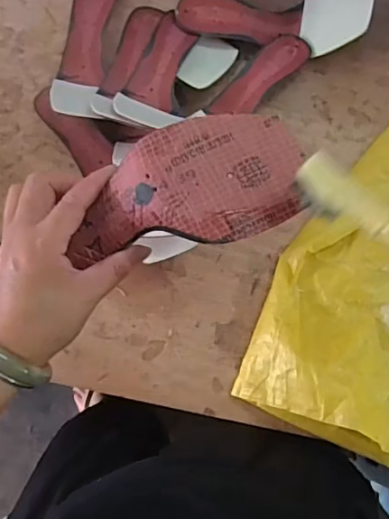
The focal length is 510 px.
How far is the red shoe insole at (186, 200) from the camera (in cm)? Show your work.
Opposite edges: (68, 244), (303, 203)
Physical size ≈ 16.8 cm
Apparent size = √((303 − 68)² + (244 − 203)²) = 239 px
Depth = focal length × physical size ÷ apparent size = 510 × 16.8 ÷ 239 = 35.8 cm
